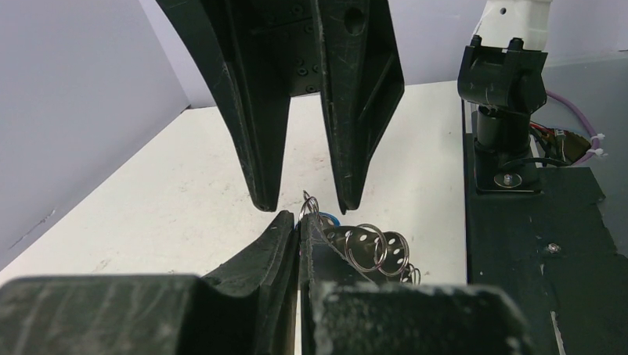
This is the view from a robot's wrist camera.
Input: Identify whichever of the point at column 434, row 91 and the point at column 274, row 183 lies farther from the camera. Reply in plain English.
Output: The point at column 434, row 91, it's more distant.
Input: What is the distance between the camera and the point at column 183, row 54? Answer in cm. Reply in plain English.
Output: The depth is 91.0 centimeters.
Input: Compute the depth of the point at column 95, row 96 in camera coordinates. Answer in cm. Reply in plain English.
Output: Looks like 74.2 centimeters.
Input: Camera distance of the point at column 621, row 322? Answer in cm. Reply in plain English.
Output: It's 27.4 centimeters away.
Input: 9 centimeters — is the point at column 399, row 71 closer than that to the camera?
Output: no
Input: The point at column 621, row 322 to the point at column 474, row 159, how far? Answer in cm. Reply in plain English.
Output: Somewhere around 24.4 centimeters.
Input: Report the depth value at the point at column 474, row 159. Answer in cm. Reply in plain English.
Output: The depth is 47.0 centimeters.
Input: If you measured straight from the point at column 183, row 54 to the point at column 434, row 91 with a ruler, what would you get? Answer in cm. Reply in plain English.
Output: That's roughly 65.9 centimeters.
